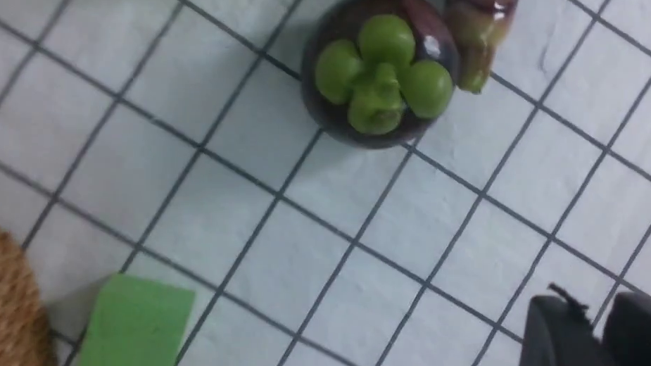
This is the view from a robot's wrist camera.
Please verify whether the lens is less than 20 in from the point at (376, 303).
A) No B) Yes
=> B)
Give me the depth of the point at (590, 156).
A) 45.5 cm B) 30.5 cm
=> B)
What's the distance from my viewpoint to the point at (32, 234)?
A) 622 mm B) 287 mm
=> B)
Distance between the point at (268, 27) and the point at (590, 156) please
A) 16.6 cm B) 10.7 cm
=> A)
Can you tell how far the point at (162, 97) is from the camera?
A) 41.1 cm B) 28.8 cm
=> B)
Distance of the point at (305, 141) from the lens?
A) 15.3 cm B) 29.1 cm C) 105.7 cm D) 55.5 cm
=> B)
